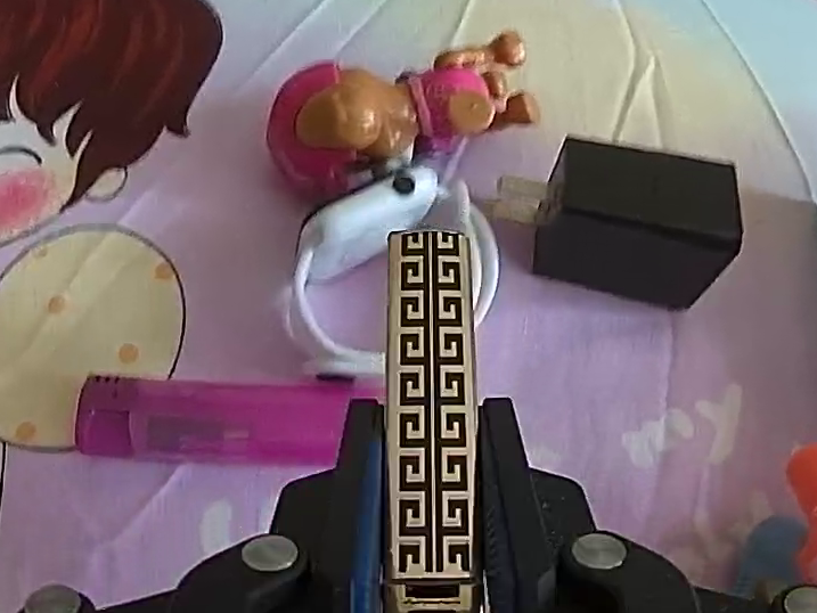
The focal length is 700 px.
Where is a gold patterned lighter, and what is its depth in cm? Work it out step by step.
Pixel: (430, 403)
Edge pixels: (385, 455), (476, 455)
Apparent size = 476 - 385 = 91 px
Real size ≈ 1.4 cm
Depth = focal length × real size / apparent size = 700 × 1.4 / 91 = 10.8 cm
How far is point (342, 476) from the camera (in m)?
0.096
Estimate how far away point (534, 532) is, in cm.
8.4
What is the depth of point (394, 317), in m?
0.119
